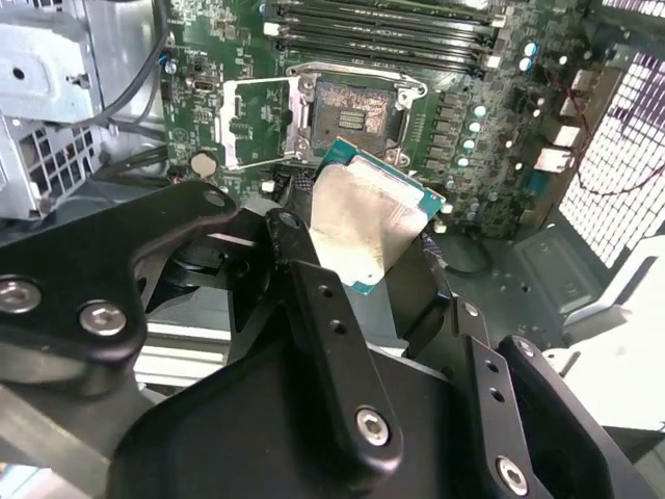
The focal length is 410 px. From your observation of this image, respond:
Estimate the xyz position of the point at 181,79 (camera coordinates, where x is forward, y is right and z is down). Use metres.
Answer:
(0.298, -0.109, -0.122)

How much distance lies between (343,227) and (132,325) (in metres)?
0.094

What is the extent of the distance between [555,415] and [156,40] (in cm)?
30.2

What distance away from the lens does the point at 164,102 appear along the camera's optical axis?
309 millimetres

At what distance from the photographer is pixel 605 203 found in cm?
26.2

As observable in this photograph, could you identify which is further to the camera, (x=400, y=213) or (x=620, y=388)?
(x=620, y=388)

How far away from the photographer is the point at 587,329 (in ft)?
0.790

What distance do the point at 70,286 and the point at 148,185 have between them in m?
0.332

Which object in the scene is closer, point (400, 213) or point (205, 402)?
point (205, 402)

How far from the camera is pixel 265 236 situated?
109mm

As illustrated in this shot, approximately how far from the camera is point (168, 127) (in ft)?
1.049

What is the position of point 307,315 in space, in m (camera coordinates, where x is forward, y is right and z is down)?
(0.078, -0.004, 0.013)

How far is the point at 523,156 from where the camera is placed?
12.67 inches

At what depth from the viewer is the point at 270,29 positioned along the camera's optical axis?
10.31 inches

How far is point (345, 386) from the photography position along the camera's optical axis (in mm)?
66

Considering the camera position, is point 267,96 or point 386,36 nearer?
point 386,36

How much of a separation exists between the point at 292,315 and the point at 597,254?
0.838ft
